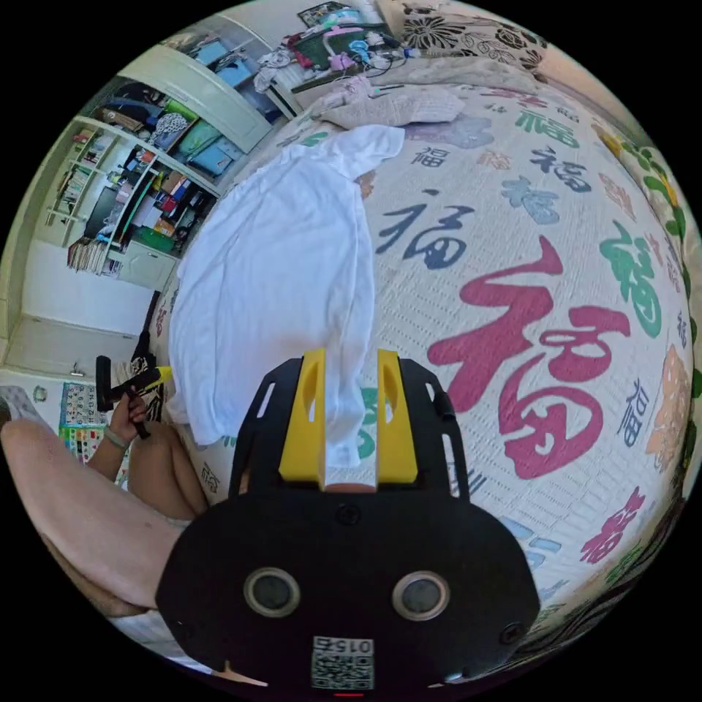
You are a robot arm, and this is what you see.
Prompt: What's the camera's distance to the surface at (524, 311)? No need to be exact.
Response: Maybe 134 millimeters.

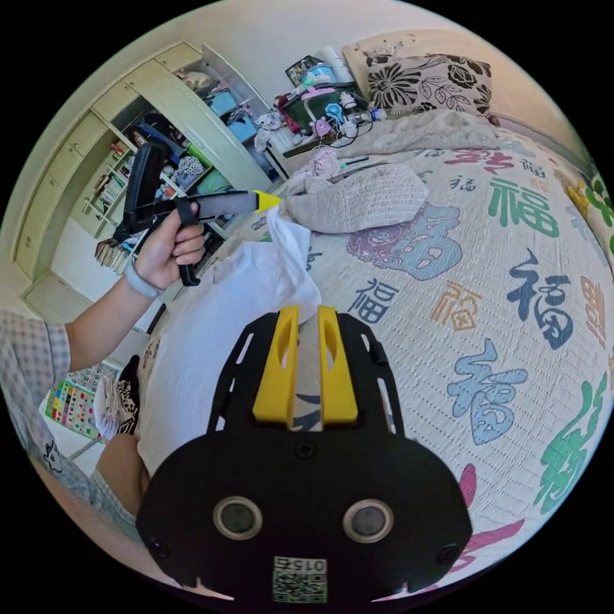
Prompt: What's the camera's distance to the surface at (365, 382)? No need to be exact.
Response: Maybe 69 millimeters.

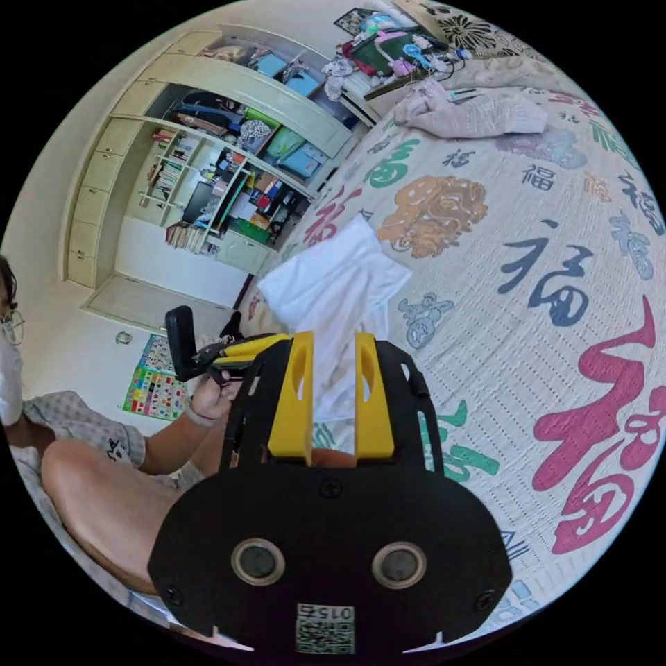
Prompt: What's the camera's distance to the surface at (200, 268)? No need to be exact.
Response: Maybe 2010 millimeters.

